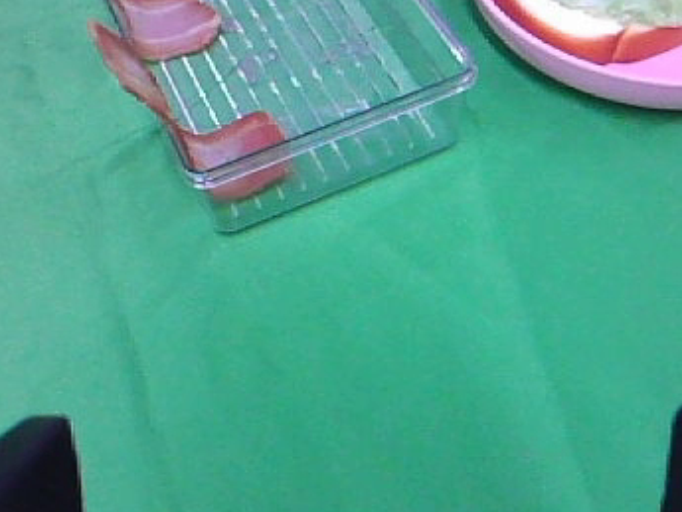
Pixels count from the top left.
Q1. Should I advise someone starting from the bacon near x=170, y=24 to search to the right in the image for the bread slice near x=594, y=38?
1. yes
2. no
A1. 1.

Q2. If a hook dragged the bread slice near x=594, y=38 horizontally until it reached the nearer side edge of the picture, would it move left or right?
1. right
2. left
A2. 1.

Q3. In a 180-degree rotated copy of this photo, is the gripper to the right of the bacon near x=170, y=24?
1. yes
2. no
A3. 2.

